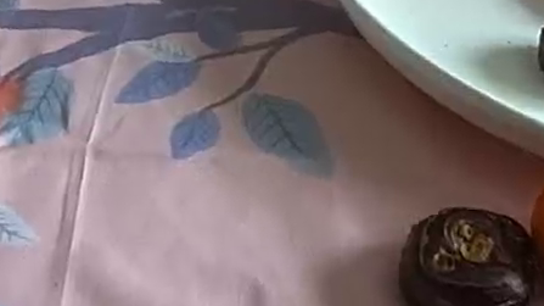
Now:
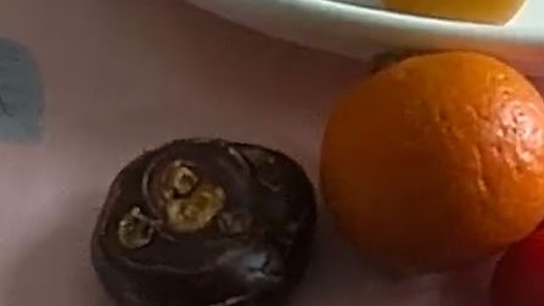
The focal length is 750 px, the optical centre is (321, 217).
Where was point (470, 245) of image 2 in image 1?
out of view
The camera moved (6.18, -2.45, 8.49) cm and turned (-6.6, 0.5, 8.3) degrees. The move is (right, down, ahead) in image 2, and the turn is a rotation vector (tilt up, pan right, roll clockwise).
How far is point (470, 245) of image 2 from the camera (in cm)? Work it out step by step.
In image 1: out of view, so can't triangulate
Depth ≈ 12.2 cm
